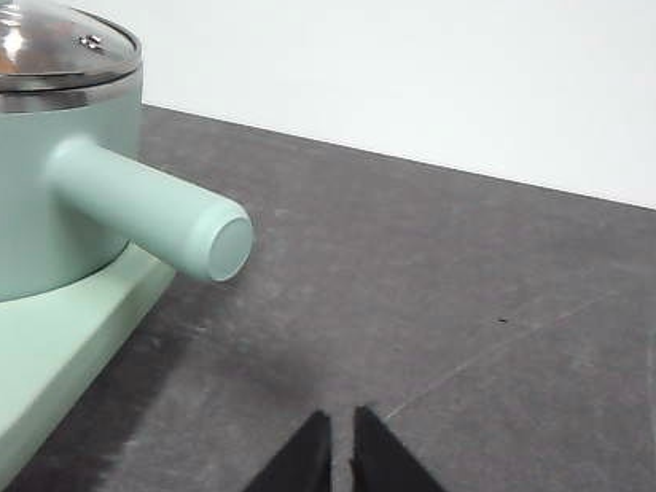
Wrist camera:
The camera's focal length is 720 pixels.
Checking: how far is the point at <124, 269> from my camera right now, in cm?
Looks like 33.5 centimeters.
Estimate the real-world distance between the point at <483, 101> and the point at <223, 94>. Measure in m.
It's about 0.260 meters.
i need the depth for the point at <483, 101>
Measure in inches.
Looks like 27.5 inches.
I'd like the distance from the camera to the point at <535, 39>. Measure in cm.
It's 66.8 centimeters away.
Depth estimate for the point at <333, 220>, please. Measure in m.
About 0.566 meters from the camera.
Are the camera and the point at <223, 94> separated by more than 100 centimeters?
no
